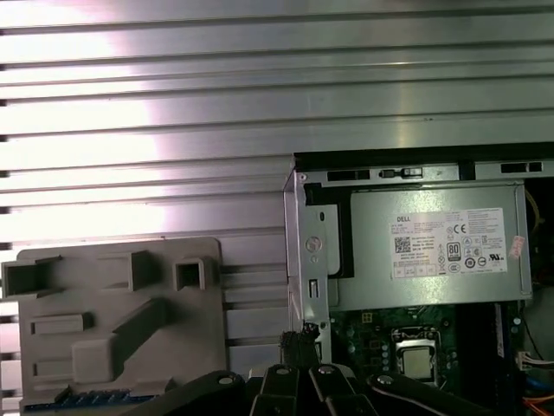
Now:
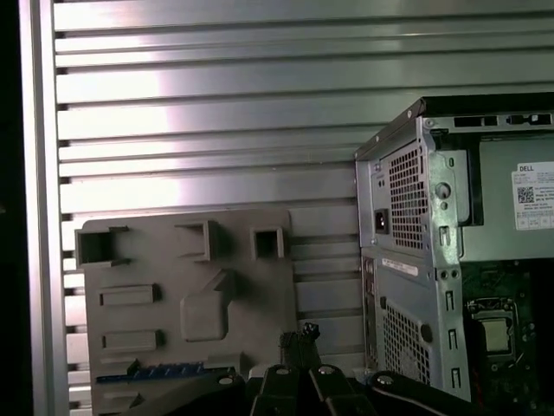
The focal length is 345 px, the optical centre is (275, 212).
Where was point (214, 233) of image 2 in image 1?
[143, 263]
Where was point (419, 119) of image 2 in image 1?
[295, 172]
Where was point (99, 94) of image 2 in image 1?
[37, 125]
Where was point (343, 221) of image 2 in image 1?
[273, 250]
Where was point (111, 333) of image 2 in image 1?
[43, 360]
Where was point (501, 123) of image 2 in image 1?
[374, 177]
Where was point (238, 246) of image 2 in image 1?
[169, 275]
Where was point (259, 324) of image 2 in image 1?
[189, 351]
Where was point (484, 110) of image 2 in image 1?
[357, 164]
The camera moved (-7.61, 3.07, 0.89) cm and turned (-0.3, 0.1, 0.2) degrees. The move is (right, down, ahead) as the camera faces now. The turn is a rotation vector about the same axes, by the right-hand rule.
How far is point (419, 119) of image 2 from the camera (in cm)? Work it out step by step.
Same point in image 1: (295, 172)
Lens distortion: small
With the camera's turn undone = (295, 172) rotated by (0.3, -0.1, -0.2) degrees = (294, 170)
Parallax in x = 294 - 419 = -125 px
Pixels from centre = 294 - 275 = 19 px
Depth = (focal length * move right - pixels from centre * move ahead) / parallax = (345 * (-7.61) - 19 * 0.89) / (-125) = (-2625.45 - 16.91) / (-125) = -2642.36 / (-125) = 21.1 cm
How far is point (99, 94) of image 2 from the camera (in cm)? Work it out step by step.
Same point in image 1: (37, 125)
Lens distortion: small
With the camera's turn undone = (37, 125) rotated by (0.3, -0.1, -0.2) degrees = (35, 124)
Parallax in x = 35 - 99 = -64 px
Pixels from centre = 35 - 275 = -240 px
Depth = (focal length * move right - pixels from centre * move ahead) / parallax = (345 * (-7.61) - (-240) * 0.89) / (-64) = (-2625.45 - (-213.6)) / (-64) = -2411.85 / (-64) = 37.7 cm
